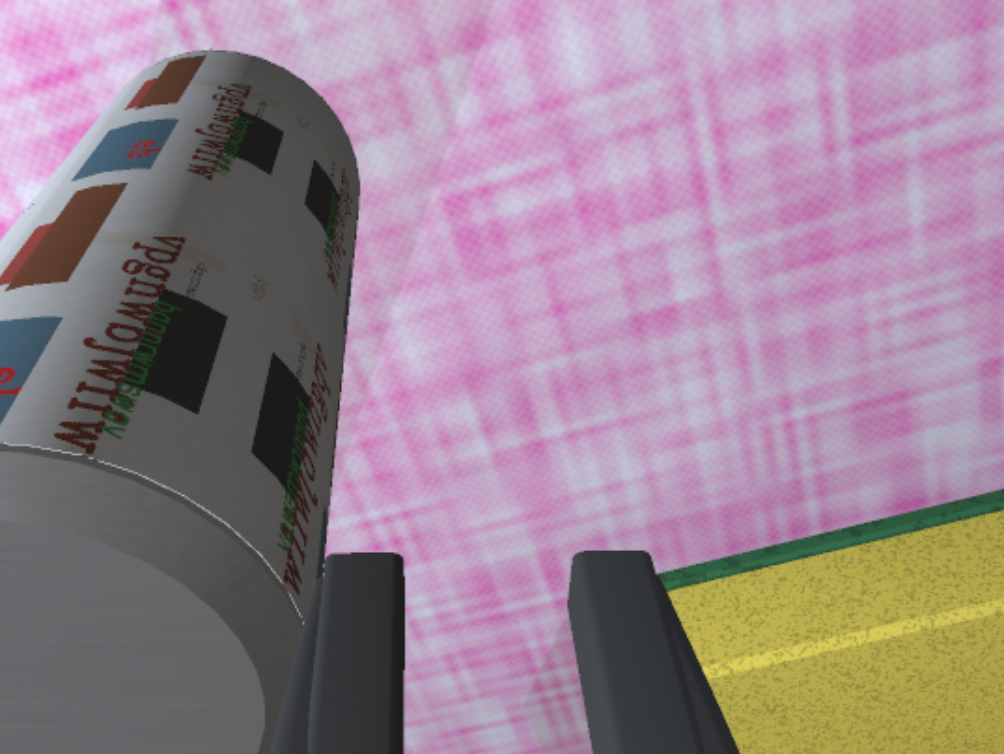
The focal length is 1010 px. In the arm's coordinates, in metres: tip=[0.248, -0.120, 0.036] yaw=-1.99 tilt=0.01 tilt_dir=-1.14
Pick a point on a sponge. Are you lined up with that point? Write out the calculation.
Sponge: pixel (898, 661)
Where the gripper would land: (441, 106)
Error right in the picture ≈ 0.106 m
Error up in the picture ≈ -0.120 m
Picture right, in the arm's axes = (cos(yaw), sin(yaw)) = (cos(-1.99), sin(-1.99)) = (-0.407, -0.913)
Picture up, in the arm's axes = (-sin(yaw), cos(yaw)) = (0.913, -0.407)
Move = error right · picture right + error up · picture up = 0.106 · (-0.407, -0.913) + (-0.120) · (0.913, -0.407) = (-0.153, -0.048) m
New position = tip + move = (0.248, -0.120) + (-0.153, -0.048) = (0.095, -0.168) m
Length of the move = √((-0.153)² + (-0.048)²) = 0.160 m
Lined up (within 0.02 m)? 0.160 ≥ 0.02, so no
